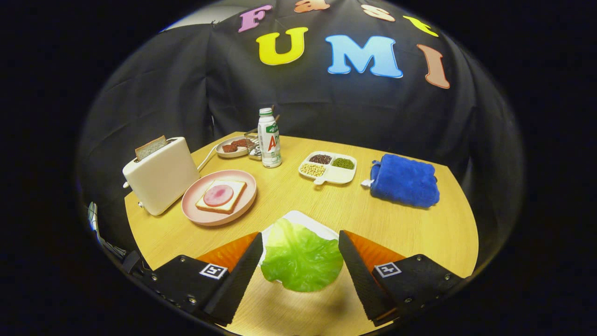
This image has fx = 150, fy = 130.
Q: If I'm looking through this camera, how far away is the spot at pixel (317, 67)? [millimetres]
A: 500
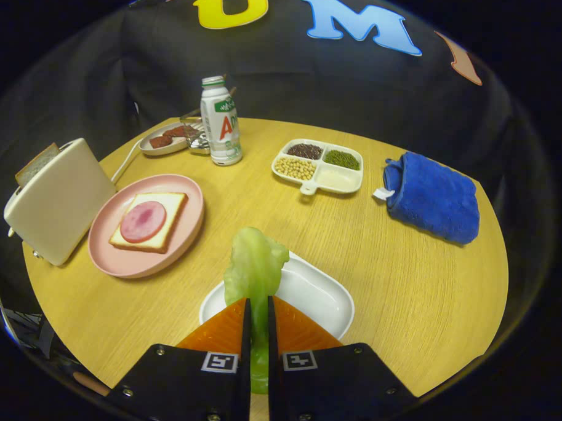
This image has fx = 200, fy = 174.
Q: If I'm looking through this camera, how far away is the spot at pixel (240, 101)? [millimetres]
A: 630
